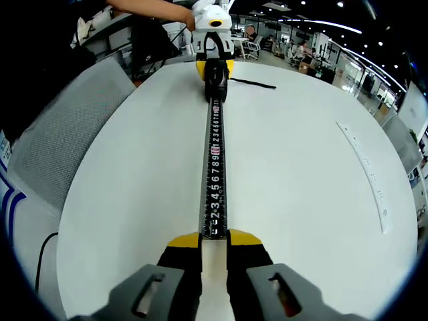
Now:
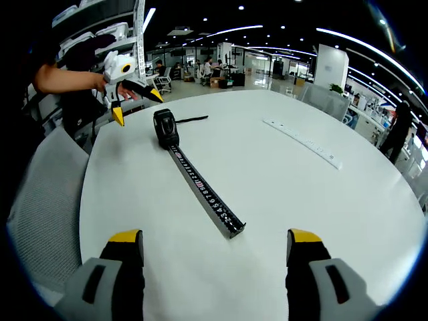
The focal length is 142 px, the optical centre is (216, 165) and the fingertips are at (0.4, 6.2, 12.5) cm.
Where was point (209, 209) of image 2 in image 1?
[204, 188]
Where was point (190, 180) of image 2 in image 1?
[208, 141]
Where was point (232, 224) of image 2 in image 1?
[216, 225]
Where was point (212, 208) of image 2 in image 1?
[206, 189]
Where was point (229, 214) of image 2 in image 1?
[222, 208]
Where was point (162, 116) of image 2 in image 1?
[213, 63]
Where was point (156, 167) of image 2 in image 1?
[187, 116]
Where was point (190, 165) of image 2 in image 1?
[221, 124]
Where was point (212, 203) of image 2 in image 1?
[213, 183]
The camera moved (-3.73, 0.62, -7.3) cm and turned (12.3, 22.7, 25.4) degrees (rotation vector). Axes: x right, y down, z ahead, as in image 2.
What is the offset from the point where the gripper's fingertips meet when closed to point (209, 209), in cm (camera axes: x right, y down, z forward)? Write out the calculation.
In image 1: (204, 188)
Lens distortion: small
Without the rotation = (204, 188) rotated by (-12.3, -22.7, -25.4) degrees = (162, 242)
Shift in x = 162 − 209 = -47 px
Pixels from centre = 162 − 216 = -54 px
Depth = (focal length × move right − pixels from centre × move ahead) ÷ shift = (142 × (-3.73) − (-54) × (-7.3)) ÷ (-47) = (-529.66 − 394.2) ÷ (-47) = -923.86 ÷ (-47) = 19.7 cm
Right of the camera ≈ -1.0 cm
Down from the camera ≈ 6.4 cm
From the fingertips = (right, down, depth) − fingertips = (-1.0, 6.4, 19.7) − (0.4, 6.2, 12.5) = (-1.4, 0.2, 7.2) cm
Would closing now pinch that exact spot? no
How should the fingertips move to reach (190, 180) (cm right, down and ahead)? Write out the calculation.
In image 1: (208, 141)
Lens distortion: small
Without the rotation = (208, 141) rotated by (-12.3, -22.7, -25.4) degrees = (145, 190)
Shift in x = 145 − 190 = -45 px
Pixels from centre = 145 − 216 = -71 px
Depth = (focal length × move right − pixels from centre × move ahead) ÷ shift = (142 × (-3.73) − (-71) × (-7.3)) ÷ (-45) = (-529.66 − 518.3) ÷ (-45) = -1047.96 ÷ (-45) = 23.3 cm
Right of the camera = (x − centre x) × depth ÷ focal length = (190 − 216) × 23.3 ÷ 142 = -4.3 cm
Down from the camera = (y − centre y) × depth ÷ focal length = (180 − 165) × 23.3 ÷ 142 = 2.5 cm
From the fingertips = (right, down, depth) − fingertips = (-4.3, 2.5, 23.3) − (0.4, 6.2, 12.5) = (-4.7, -3.7, 10.8) cm
Would closing now pinch that exact spot? no
